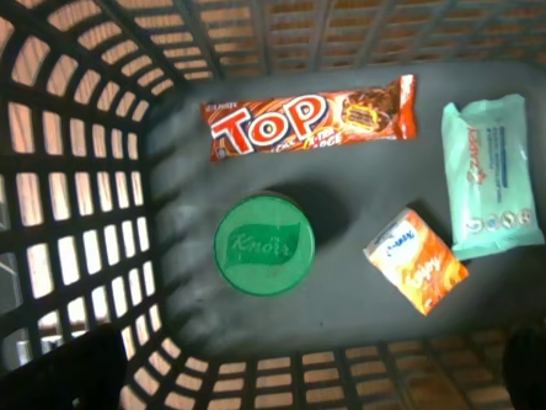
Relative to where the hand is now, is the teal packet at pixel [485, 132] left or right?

Right.

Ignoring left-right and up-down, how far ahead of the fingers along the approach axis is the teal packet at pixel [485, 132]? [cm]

24.2 cm.

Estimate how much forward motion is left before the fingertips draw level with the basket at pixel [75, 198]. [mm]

137 mm.

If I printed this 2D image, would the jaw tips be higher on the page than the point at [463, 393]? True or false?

True.

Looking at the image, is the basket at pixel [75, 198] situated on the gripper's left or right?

Left.

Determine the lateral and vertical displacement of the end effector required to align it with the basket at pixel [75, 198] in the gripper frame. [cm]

13.6 cm to the left and 2.5 cm down.

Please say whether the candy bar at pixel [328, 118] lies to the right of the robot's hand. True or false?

True.

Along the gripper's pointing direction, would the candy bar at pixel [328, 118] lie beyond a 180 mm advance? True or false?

True.

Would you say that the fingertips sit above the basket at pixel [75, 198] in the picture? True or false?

False.

